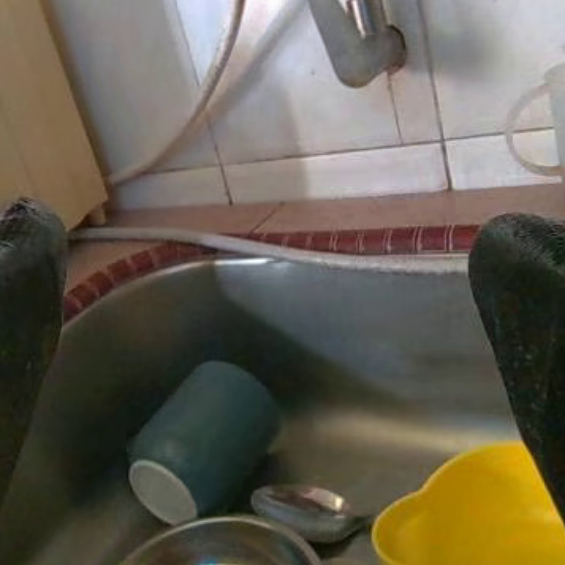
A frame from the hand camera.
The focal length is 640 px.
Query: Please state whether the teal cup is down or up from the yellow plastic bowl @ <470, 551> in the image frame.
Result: up
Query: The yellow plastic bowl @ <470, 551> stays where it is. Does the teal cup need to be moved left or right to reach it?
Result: right
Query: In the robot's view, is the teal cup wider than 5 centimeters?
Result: yes
